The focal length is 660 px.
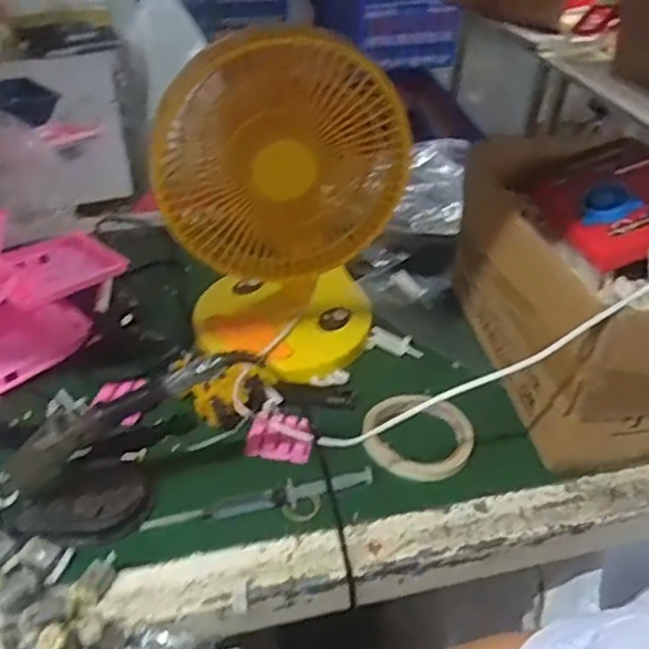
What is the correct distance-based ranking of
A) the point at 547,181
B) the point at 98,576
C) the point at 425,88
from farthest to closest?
the point at 425,88 → the point at 547,181 → the point at 98,576

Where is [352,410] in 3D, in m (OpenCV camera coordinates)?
(0.028, 0.085, 0.654)

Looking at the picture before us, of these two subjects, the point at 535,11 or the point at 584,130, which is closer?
the point at 535,11

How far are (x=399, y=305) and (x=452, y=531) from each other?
298 millimetres

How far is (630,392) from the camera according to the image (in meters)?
0.527

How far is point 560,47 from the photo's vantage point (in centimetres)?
150.0

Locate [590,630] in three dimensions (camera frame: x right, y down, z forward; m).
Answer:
(0.102, 0.118, 0.254)

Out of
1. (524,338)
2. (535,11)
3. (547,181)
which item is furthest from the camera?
(535,11)

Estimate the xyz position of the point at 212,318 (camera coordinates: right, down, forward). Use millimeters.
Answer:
(-121, -7, 710)

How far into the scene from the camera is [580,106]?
2.235 metres

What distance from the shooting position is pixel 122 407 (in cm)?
47.8

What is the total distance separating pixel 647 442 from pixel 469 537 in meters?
0.190

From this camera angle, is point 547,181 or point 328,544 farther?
point 547,181

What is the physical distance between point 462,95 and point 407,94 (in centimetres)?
48.4

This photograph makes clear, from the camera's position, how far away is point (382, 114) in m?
0.548

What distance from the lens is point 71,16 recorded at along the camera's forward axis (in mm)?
1551

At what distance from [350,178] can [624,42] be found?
1.137 m

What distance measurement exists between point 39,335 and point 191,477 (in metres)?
0.236

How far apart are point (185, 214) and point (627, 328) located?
0.365 metres

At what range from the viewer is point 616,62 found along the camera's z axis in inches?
57.05

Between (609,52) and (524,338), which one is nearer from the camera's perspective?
(524,338)

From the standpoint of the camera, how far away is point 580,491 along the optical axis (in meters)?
0.557

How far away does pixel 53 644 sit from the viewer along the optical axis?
1.410ft
